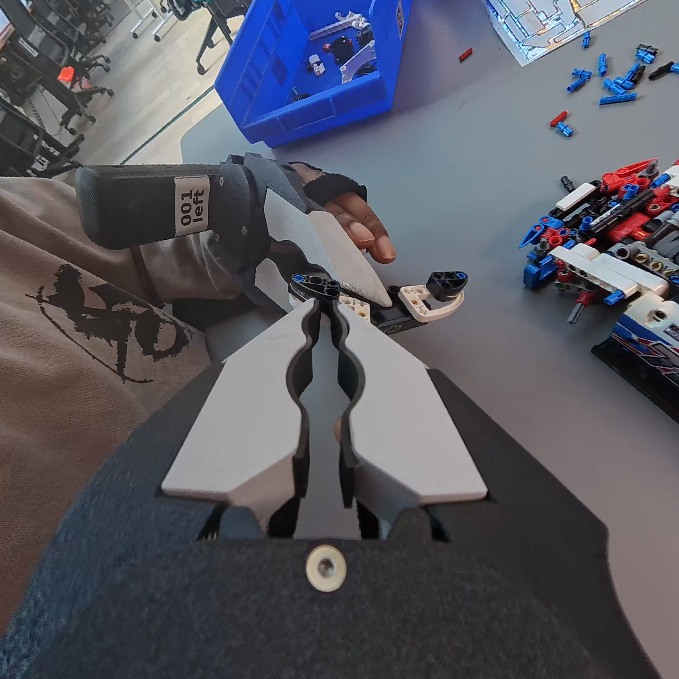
Which has the lower depth value, point [413, 267] or point [362, 46]? Use a full sentence. Answer: Checking point [413, 267] against point [362, 46], the one with less depth is point [413, 267].
How much distance separates the camera from point [263, 37]? Tell me briefly. Answer: From the lens, point [263, 37] is about 477 mm away.
What is the depth value of point [198, 498]? Use a full sentence. Answer: Relative to the camera, point [198, 498] sits at a depth of 63 mm.
Along the viewing direction, how far away is point [496, 86]? Use a full sentence. Answer: From the look of it, point [496, 86] is 350 mm from the camera.
Is point [614, 391] more distant from the camera than 410 mm? Answer yes or no. Answer: no
How far off is point [176, 26] from whoever took this picture? Use a full sentence. Answer: Relative to the camera, point [176, 26] sits at a depth of 3388 mm.
how far apart point [198, 498] and point [496, 86]
Use a full sentence. Answer: A straight line from point [198, 498] to point [496, 86] would be 452 mm long.
what's the real distance point [176, 26] to point [614, 391]
Tell me briefly. Answer: The straight-line distance between point [176, 26] and point [614, 391] is 4954 mm.
